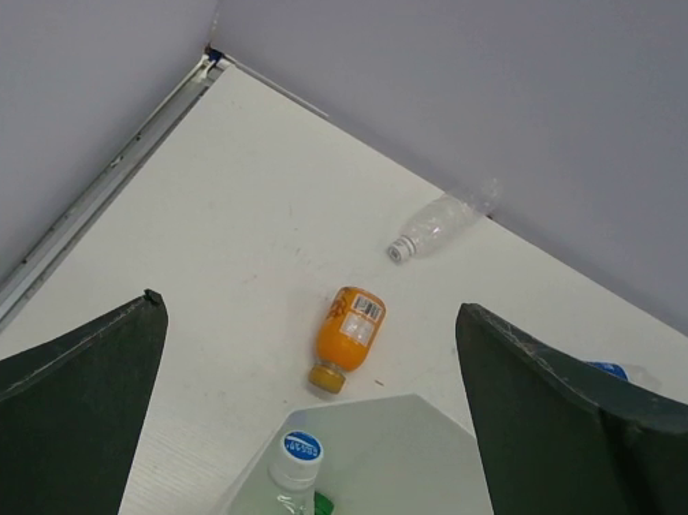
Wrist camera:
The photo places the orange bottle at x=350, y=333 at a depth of 60.7 centimeters.
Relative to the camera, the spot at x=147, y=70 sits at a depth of 64.7 centimeters.
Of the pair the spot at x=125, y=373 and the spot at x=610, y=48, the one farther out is the spot at x=610, y=48.
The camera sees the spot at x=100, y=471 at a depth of 10.9 centimeters.
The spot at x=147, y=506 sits 50.5 centimeters from the camera.
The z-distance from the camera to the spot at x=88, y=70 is 51.0 centimeters.
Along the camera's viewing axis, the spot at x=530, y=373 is 9.7 centimeters out.
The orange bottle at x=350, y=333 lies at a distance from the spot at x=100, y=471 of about 50.3 centimeters.
